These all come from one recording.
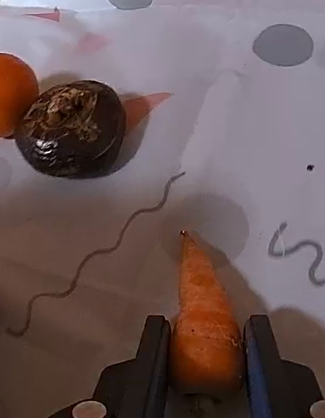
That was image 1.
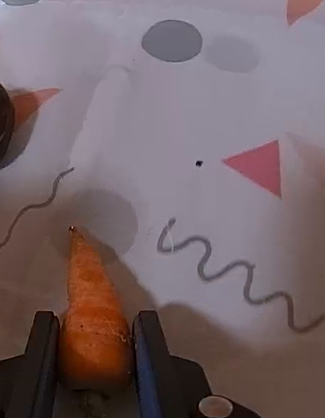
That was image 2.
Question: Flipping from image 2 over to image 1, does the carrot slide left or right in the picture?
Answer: right

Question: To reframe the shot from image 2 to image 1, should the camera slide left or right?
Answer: left

